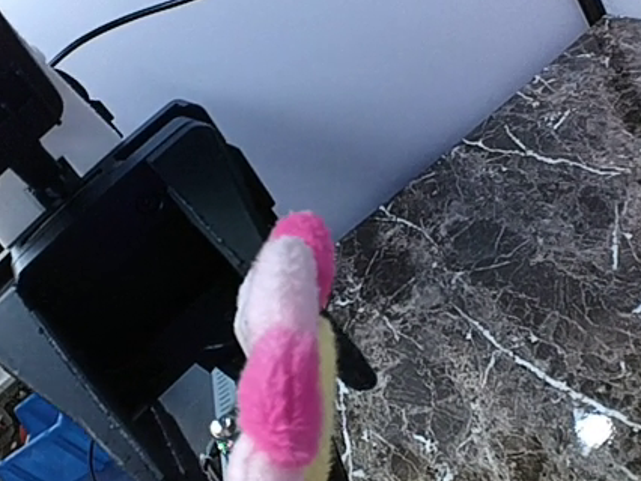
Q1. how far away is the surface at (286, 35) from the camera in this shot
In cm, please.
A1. 66.5 centimeters from the camera.

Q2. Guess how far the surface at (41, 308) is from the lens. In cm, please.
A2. 13.0 centimeters.

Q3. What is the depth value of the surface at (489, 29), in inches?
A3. The surface at (489, 29) sits about 28.8 inches away.

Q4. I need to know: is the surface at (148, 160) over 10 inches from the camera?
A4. No.

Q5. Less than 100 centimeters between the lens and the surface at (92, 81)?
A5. Yes.

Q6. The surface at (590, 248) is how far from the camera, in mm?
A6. 466 millimeters from the camera.

